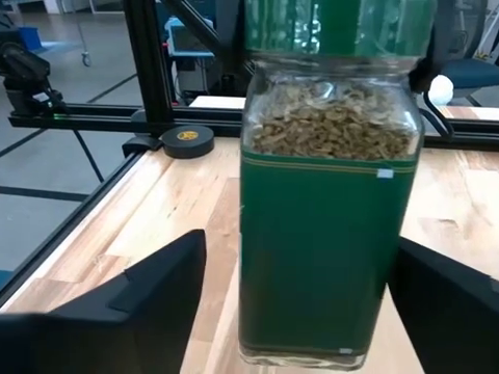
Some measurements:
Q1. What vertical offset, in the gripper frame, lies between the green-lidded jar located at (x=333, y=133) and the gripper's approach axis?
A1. It's 41 millimeters up.

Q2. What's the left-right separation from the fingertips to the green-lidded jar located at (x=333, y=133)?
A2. 5 millimeters right, more or less.

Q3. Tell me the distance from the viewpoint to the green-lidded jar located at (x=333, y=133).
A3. The camera is 75 millimeters from the green-lidded jar located at (x=333, y=133).

